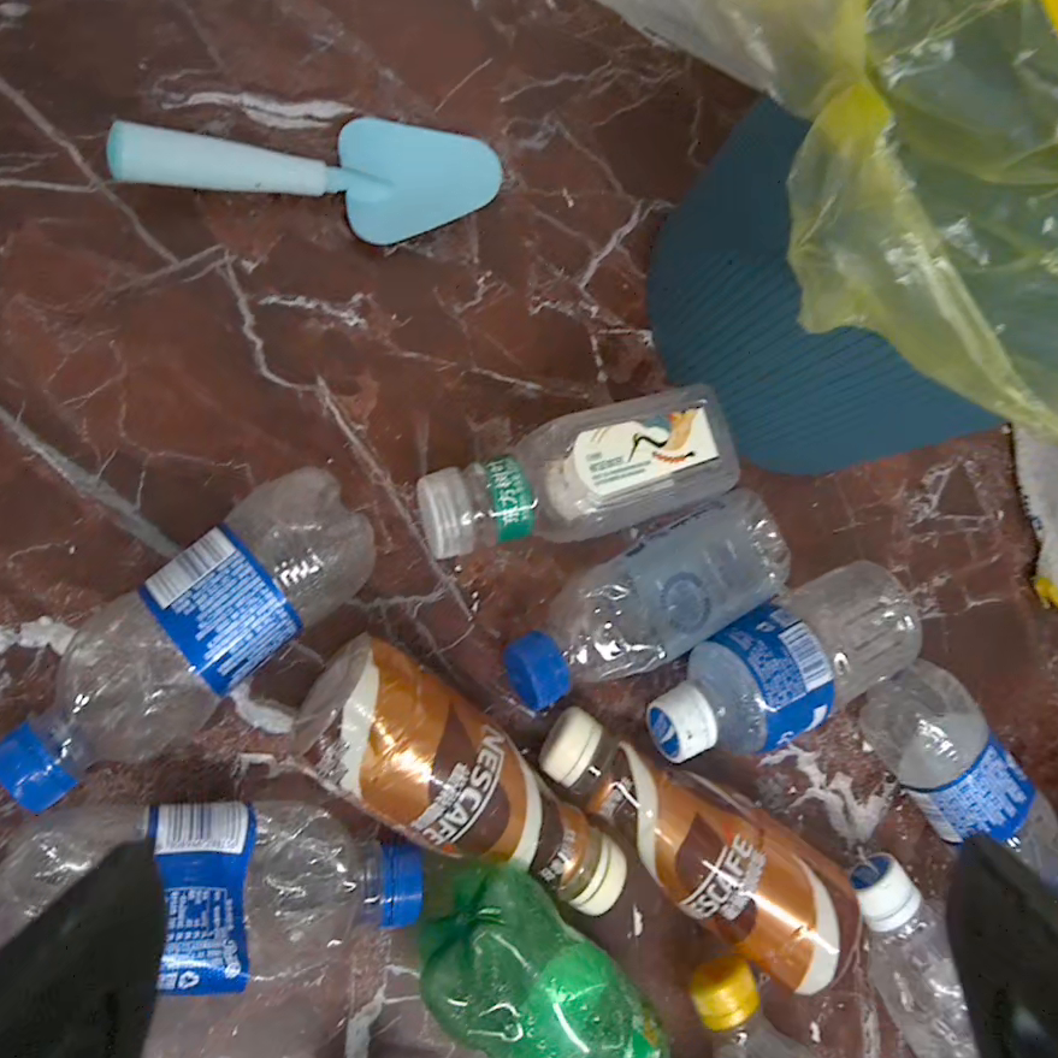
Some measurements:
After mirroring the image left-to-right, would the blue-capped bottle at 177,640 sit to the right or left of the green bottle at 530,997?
right
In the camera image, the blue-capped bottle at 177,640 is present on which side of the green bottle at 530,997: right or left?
left
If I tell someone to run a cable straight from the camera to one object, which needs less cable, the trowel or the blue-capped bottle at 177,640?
the blue-capped bottle
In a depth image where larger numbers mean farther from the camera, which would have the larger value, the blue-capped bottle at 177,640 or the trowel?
the trowel
